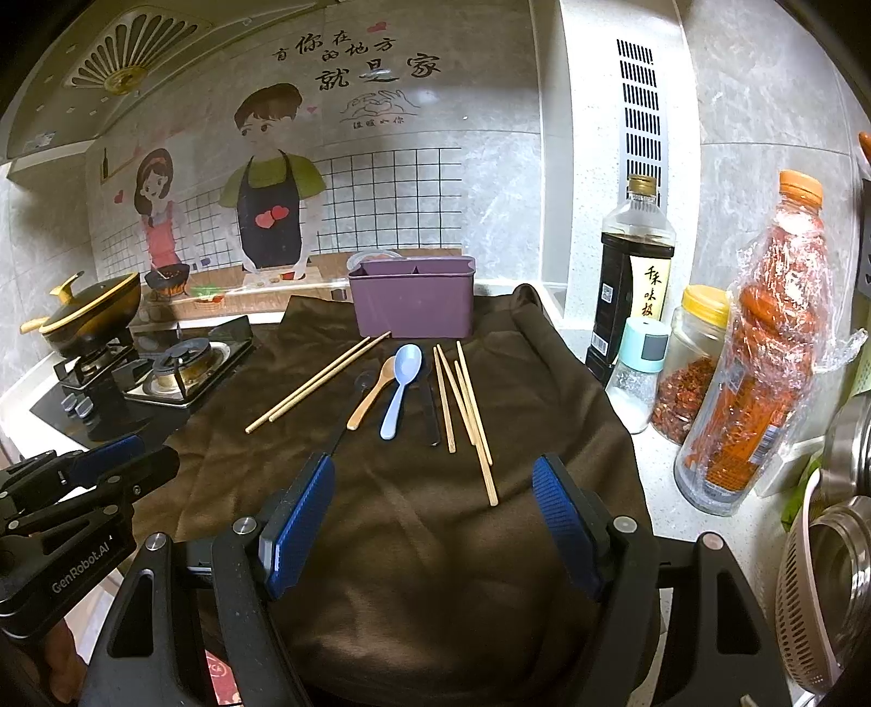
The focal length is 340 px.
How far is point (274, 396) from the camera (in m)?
0.395
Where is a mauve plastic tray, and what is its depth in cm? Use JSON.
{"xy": [412, 298], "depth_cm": 48.4}
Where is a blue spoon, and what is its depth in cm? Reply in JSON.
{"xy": [409, 357], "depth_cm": 42.7}
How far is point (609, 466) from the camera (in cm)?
24.0
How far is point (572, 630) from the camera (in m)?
0.144
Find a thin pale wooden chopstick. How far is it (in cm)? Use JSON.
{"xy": [304, 394], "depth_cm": 39.1}
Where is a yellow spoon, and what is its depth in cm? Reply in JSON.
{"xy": [385, 376], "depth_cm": 42.1}
